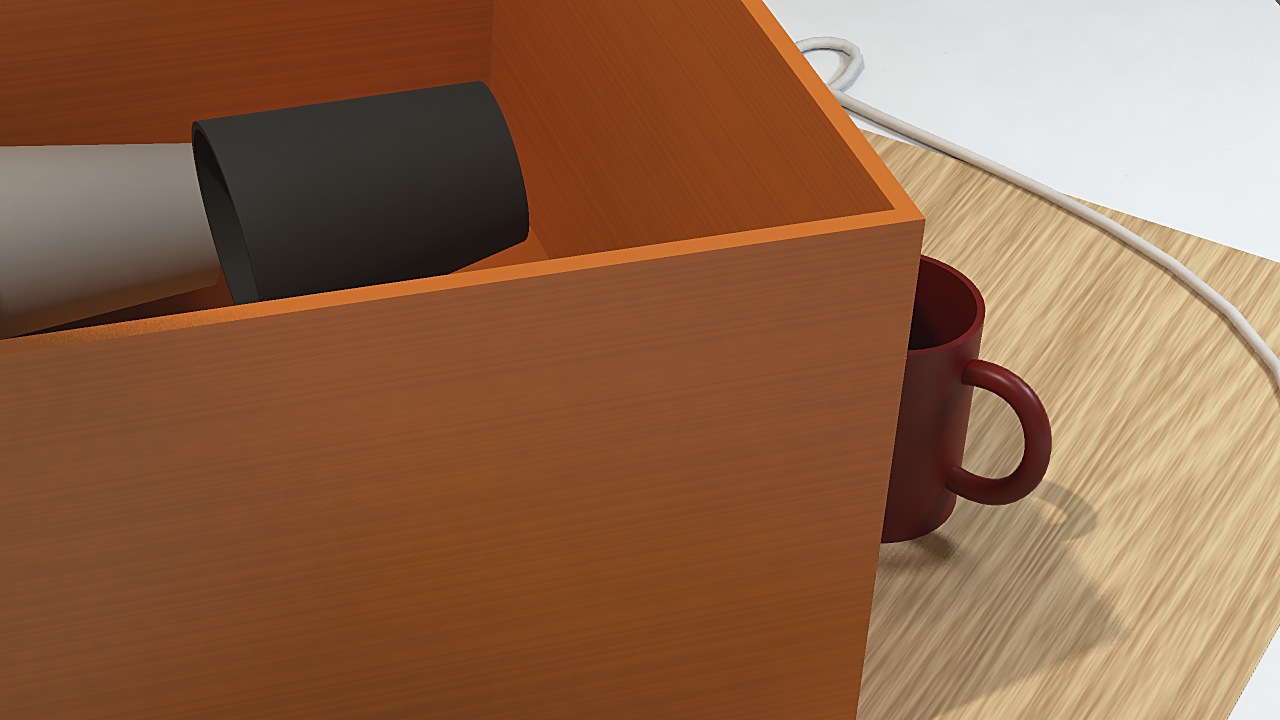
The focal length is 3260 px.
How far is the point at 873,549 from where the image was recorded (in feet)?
3.496

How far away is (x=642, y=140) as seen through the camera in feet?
3.972

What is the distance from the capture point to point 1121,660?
46.00 inches

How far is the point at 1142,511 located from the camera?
124.0 centimetres

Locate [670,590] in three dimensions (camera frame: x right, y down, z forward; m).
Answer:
(0.010, 0.074, 1.045)

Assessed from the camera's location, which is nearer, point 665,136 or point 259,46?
point 665,136

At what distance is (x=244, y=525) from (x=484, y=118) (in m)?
0.236

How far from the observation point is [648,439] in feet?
3.295

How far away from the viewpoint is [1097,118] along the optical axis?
58.01 inches

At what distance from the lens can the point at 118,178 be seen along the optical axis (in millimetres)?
1247

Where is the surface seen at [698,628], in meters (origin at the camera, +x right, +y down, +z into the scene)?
(0.019, 0.087, 1.059)

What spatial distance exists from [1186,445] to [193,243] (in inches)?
15.50

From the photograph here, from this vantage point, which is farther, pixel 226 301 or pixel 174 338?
pixel 226 301

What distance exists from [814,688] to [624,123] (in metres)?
0.248

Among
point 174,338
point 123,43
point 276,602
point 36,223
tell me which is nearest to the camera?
point 174,338

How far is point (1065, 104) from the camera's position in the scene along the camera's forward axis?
148.2 centimetres

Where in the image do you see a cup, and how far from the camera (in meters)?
(359, 190), 1.131 meters

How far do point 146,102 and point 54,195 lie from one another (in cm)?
11.4
